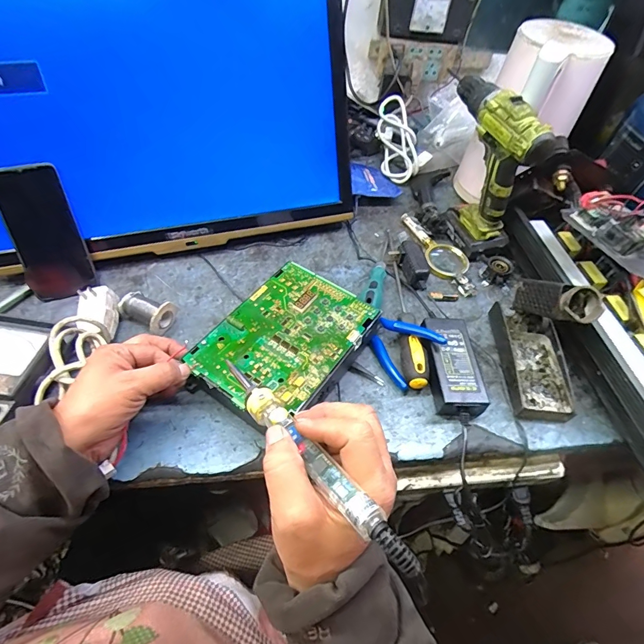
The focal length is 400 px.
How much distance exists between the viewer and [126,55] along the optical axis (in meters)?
0.43

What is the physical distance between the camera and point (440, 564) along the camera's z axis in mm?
1104

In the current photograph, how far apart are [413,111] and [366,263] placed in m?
0.54

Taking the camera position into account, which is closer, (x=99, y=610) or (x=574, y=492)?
(x=99, y=610)

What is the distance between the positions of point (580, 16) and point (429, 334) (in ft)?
2.86

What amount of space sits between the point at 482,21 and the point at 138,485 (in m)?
1.06

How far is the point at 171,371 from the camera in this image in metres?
0.40

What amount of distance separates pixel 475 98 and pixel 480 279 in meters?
0.26

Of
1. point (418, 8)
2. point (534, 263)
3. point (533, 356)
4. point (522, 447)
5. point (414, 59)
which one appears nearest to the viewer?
point (522, 447)

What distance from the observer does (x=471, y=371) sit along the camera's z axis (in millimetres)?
486

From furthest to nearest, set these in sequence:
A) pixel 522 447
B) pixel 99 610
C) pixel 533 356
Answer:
pixel 533 356 → pixel 522 447 → pixel 99 610

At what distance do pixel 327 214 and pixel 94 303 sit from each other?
36.5 centimetres

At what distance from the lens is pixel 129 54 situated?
0.43m

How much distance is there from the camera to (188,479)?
42.0cm

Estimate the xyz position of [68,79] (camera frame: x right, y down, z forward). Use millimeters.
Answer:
(-298, -286, 467)

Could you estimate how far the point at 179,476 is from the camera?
0.42 meters

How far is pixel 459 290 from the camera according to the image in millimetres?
613

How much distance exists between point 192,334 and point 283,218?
0.23m

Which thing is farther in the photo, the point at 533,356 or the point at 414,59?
the point at 414,59

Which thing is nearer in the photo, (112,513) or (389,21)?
(389,21)

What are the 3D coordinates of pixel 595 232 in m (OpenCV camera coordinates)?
(0.371, -0.121, 0.539)

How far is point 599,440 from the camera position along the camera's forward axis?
475 millimetres

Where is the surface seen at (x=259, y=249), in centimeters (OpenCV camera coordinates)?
(-10.2, -11.8, 64.4)
